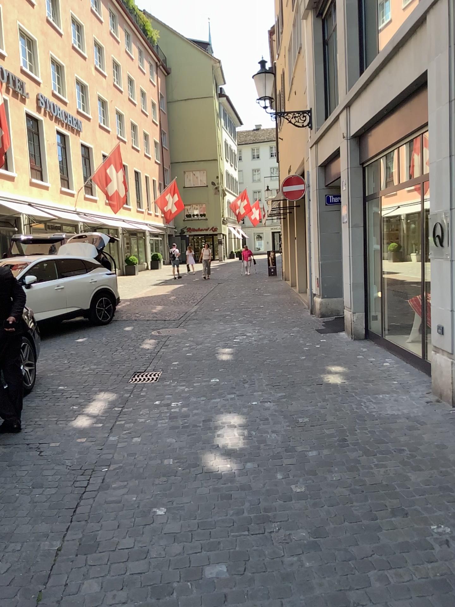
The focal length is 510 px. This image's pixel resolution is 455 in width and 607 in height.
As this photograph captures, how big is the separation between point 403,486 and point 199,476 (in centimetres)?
135

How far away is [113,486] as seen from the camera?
3475mm

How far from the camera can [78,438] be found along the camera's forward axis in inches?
171

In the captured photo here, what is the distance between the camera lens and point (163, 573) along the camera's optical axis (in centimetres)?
251

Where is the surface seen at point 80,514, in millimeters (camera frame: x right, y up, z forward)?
(-913, -1313, 3119)

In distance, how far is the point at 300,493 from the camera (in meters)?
3.19

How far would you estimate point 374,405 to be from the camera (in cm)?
471

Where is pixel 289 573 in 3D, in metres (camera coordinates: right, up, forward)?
(0.29, -1.31, 2.43)

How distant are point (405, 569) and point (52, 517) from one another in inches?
80.8

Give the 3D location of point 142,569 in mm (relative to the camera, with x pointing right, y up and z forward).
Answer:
(-436, -1351, 2555)

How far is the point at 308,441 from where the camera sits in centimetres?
402

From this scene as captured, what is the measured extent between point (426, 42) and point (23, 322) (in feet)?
15.0

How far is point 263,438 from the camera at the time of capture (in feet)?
13.6

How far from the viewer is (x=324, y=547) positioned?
2609mm

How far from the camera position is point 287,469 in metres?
3.55
